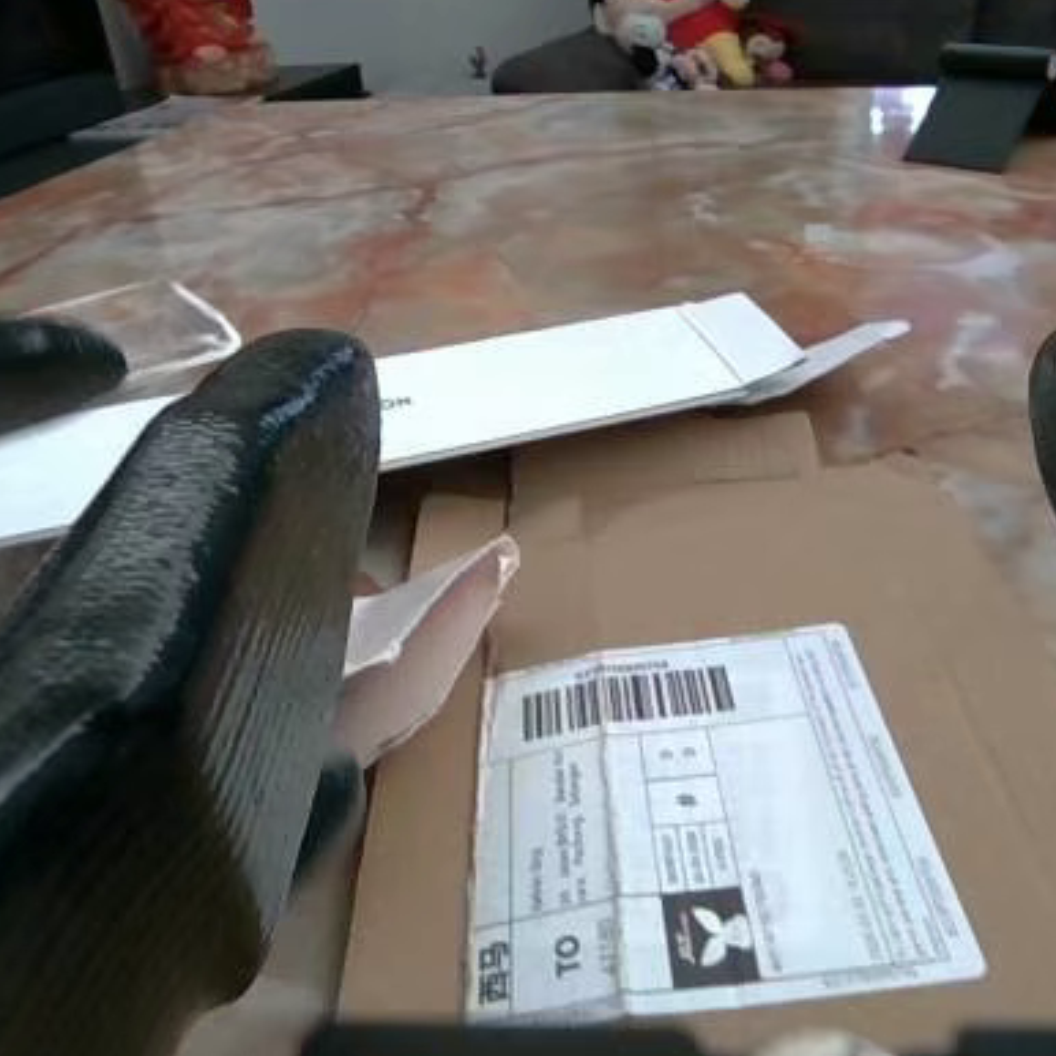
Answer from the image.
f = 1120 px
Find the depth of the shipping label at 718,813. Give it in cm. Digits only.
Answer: 23.0
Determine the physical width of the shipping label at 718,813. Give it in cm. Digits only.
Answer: 9.1
